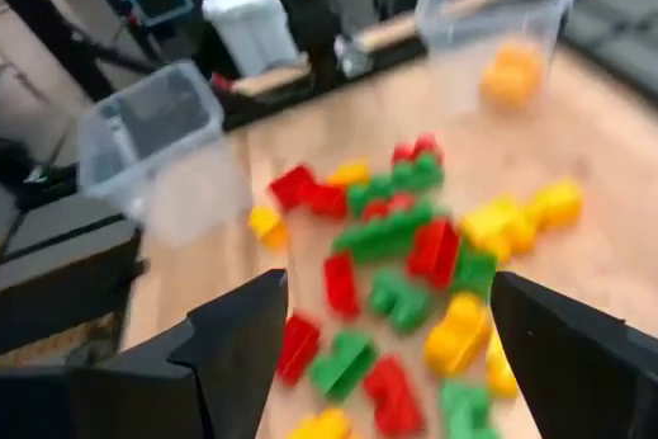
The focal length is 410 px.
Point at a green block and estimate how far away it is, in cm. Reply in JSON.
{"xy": [397, 298], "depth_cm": 40.5}
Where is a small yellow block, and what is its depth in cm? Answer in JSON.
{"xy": [349, 174], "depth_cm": 54.1}
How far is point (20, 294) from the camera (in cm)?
202.5
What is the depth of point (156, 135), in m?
0.690
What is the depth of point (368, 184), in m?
0.533
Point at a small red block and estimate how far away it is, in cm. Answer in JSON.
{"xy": [301, 335], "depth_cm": 40.1}
